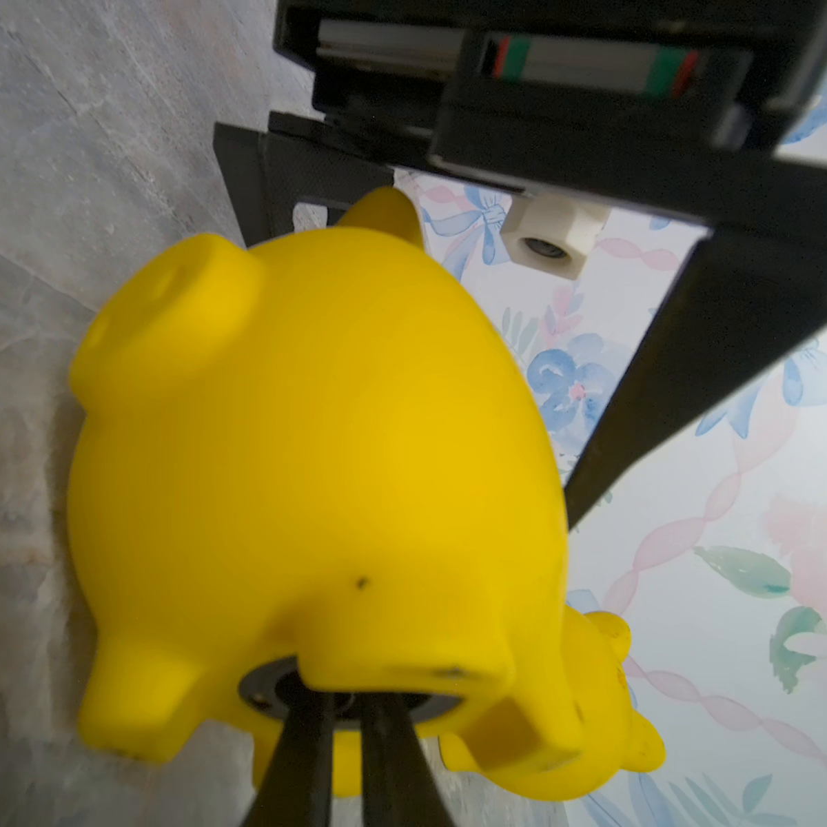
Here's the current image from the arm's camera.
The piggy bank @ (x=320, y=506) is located 4.5 cm from the end effector's fingertips.
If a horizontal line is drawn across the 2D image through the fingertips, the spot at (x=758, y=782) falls below it.
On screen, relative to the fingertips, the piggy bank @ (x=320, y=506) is higher.
